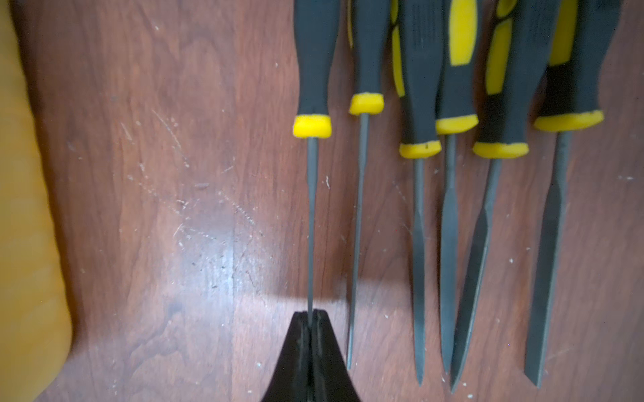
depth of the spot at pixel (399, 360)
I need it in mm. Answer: About 119 mm
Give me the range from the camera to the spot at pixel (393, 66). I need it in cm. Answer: About 9.3 cm
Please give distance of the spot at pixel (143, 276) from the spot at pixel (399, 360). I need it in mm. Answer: About 139 mm
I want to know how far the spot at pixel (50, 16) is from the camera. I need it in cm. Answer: About 9.4 cm
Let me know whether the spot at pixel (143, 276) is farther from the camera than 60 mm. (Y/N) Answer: Y
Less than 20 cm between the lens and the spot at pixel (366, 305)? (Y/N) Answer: Y
